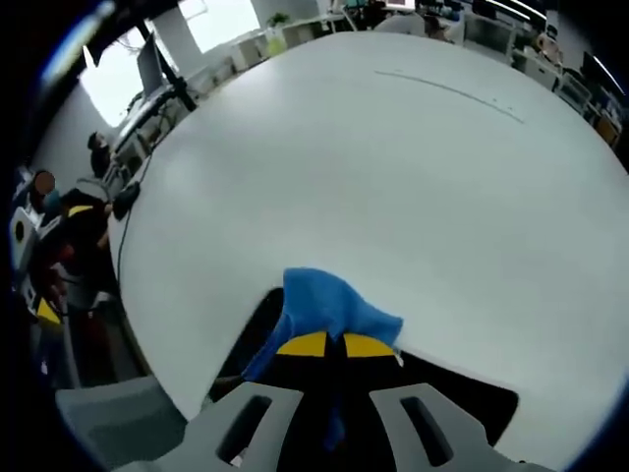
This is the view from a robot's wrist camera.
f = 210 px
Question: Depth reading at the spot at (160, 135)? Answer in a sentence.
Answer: The distance between the lens and the spot at (160, 135) is 75.3 inches.

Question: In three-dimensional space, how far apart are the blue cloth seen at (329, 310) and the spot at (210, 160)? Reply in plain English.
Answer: Straight-line distance, the blue cloth seen at (329, 310) to the spot at (210, 160): 10.8 inches.

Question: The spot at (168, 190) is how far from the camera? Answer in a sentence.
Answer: The depth of the spot at (168, 190) is 10.2 inches.

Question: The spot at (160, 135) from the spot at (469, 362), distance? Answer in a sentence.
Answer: The estimated distance from the spot at (469, 362) to the spot at (160, 135) is 132.3 inches.

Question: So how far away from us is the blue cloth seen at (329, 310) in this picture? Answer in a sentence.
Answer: The estimated depth of the blue cloth seen at (329, 310) from the camera is 4.6 inches.

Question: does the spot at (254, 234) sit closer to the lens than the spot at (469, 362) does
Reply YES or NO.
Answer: NO.

